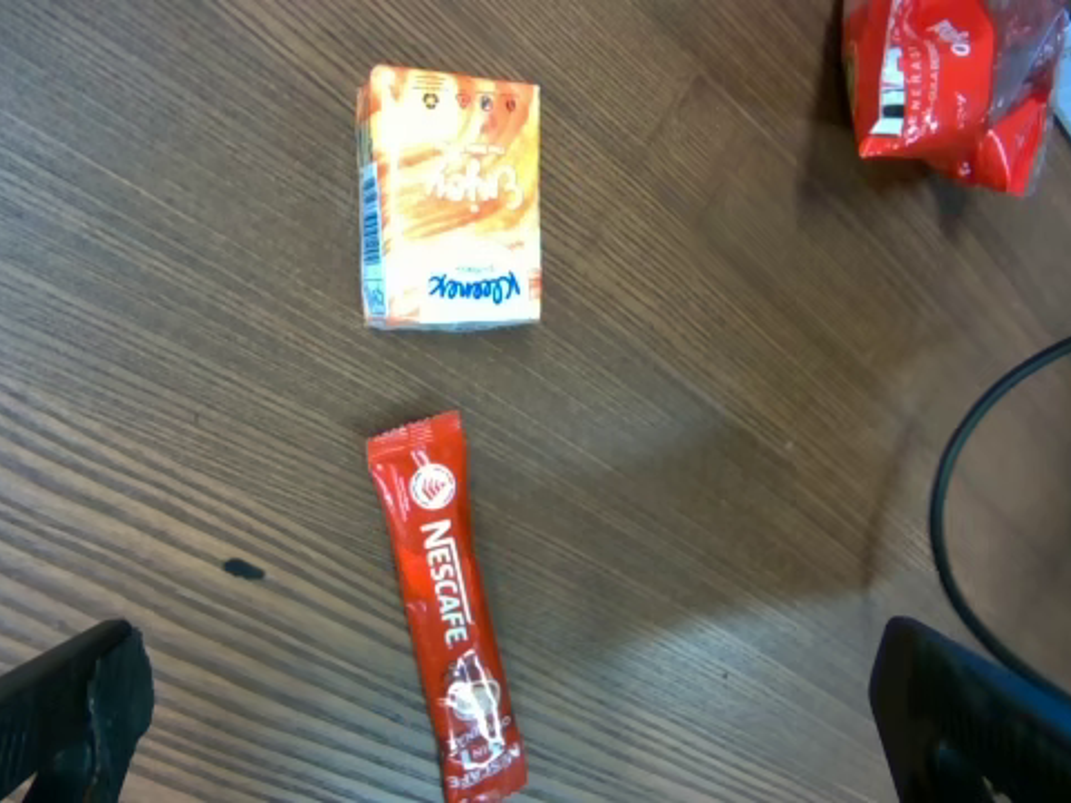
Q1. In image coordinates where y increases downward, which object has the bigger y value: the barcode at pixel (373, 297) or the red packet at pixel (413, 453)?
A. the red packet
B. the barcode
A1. A.

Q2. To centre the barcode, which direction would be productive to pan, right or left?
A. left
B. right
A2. A.

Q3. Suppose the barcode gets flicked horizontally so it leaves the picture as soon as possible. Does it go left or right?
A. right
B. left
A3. B.

